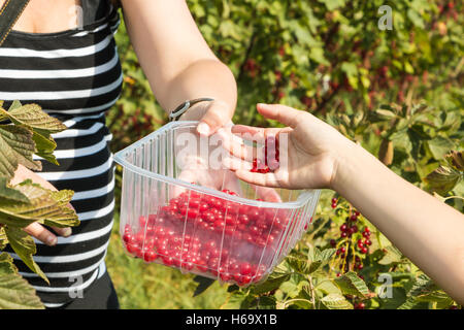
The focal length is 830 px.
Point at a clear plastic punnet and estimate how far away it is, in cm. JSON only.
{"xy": [205, 210], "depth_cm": 71.8}
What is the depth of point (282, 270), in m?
0.824
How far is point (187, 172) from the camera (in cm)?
80.1
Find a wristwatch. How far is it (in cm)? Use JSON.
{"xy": [186, 107], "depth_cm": 82.6}
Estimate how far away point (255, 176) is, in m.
0.743
